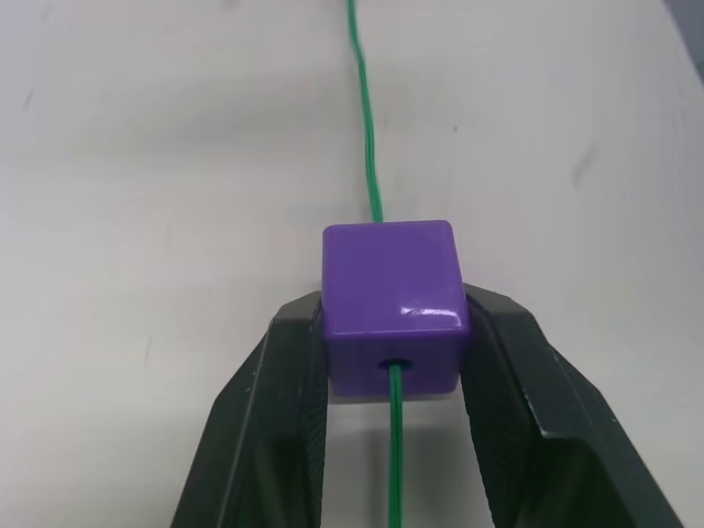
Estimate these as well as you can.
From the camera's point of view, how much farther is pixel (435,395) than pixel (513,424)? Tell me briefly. Roughly 34 mm farther from the camera.
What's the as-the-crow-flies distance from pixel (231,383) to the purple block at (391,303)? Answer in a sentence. I'd say 32 mm.
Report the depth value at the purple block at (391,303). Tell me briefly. 82 mm from the camera.
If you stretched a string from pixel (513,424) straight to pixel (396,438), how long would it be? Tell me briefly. Looks like 35 mm.
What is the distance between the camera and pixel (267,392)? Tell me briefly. 64 mm from the camera.
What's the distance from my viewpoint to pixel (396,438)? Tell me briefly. Close to 91 mm.
